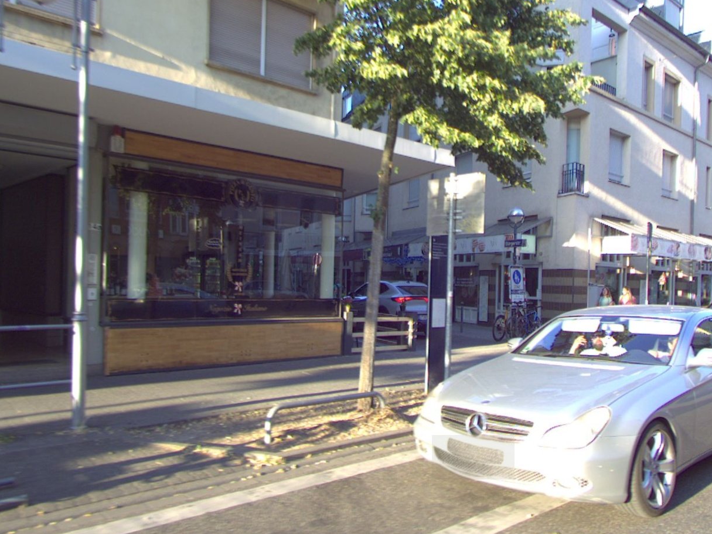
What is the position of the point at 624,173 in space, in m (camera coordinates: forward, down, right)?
(19.72, -3.02, 9.05)

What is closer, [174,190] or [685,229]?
[174,190]

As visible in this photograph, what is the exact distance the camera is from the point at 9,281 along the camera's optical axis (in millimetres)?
12276

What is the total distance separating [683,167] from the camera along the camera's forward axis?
22.2 m

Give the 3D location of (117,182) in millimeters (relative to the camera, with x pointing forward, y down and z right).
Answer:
(8807, -1215, -3590)

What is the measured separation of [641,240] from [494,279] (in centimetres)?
525

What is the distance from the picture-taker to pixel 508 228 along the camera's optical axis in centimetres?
1836

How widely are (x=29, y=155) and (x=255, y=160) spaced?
11.7ft

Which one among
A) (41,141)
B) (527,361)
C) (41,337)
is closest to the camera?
(527,361)

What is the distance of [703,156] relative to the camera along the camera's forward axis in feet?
77.1

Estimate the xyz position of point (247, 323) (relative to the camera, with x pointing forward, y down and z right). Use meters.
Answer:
(10.21, 0.95, -1.92)

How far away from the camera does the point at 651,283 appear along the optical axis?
2057 centimetres

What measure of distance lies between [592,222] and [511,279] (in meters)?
4.16

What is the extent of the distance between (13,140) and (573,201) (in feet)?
48.4

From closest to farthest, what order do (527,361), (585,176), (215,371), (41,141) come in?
(527,361) → (41,141) → (215,371) → (585,176)

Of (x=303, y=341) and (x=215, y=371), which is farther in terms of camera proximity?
(x=303, y=341)

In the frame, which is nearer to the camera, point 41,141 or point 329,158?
point 41,141

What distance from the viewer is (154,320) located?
9.14 meters

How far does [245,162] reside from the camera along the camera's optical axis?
10287mm

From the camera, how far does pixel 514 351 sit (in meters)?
5.50

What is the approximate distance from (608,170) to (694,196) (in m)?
6.81

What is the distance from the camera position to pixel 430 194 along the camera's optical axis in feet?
26.5

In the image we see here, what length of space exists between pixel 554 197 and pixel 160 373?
13704 millimetres
